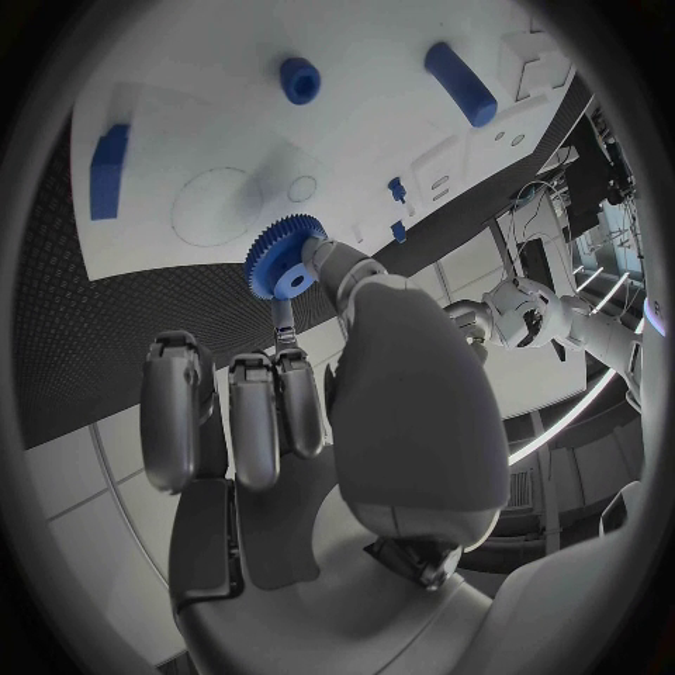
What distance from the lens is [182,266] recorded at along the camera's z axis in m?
0.129

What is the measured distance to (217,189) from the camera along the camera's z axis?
0.288ft

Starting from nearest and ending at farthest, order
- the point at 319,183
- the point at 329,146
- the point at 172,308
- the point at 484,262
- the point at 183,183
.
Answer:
1. the point at 183,183
2. the point at 329,146
3. the point at 319,183
4. the point at 172,308
5. the point at 484,262

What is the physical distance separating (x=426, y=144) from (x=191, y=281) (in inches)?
9.66

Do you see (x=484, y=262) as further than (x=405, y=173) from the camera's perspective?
Yes

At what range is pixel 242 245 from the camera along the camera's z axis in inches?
5.98

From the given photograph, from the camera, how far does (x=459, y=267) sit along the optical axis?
1.277 metres

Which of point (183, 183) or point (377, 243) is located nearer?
point (183, 183)

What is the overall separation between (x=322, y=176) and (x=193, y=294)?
168mm

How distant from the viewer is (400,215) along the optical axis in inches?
9.63

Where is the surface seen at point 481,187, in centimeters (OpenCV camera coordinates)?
(28.2, -22.8, 25.1)

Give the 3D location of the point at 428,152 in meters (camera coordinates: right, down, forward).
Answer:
(0.090, -0.140, 0.134)

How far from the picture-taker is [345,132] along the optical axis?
0.309 feet

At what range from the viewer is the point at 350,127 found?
91mm

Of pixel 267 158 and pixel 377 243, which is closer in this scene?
pixel 267 158

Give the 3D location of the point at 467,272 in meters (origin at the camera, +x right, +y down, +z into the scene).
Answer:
(1.054, -0.412, 1.236)

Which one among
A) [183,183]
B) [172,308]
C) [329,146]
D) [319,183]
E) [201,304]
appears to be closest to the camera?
[183,183]

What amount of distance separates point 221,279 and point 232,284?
0.97 inches

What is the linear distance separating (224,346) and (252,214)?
0.404 metres

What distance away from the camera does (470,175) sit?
0.184 meters

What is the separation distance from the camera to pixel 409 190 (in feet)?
0.615

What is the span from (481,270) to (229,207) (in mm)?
1630

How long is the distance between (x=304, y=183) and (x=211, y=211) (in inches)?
2.69
